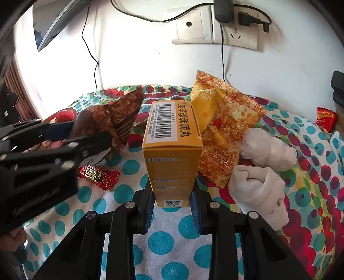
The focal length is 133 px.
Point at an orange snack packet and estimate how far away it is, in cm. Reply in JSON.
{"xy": [223, 129], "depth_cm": 15.2}
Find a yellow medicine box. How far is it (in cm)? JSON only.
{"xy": [172, 148], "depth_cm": 6.1}
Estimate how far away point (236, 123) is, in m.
0.15
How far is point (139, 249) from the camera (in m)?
0.10
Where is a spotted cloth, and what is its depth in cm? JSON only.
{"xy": [161, 239], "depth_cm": 10.3}
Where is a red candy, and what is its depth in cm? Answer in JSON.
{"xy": [98, 175], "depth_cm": 14.0}
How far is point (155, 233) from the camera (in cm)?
10.7
